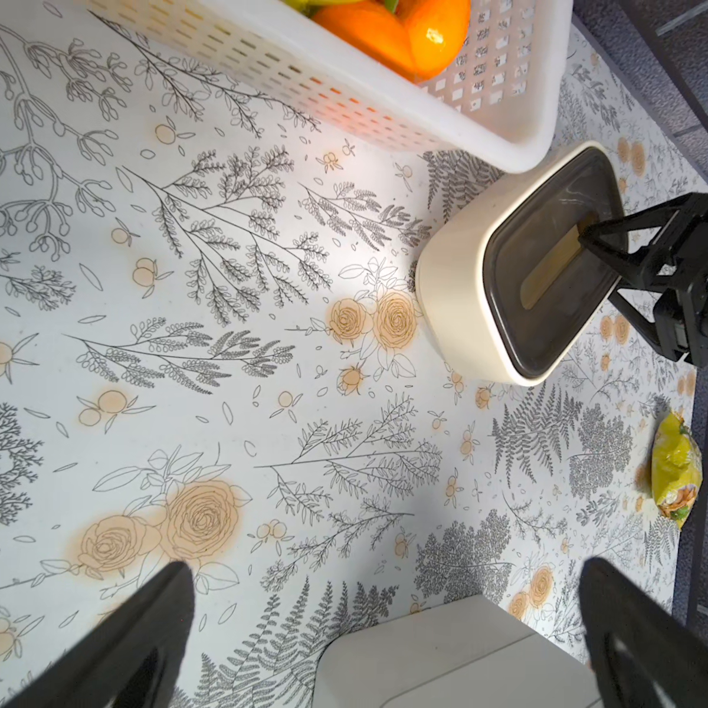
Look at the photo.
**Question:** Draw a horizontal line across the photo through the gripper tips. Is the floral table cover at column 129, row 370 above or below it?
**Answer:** above

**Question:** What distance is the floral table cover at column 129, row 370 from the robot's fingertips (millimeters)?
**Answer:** around 168 mm

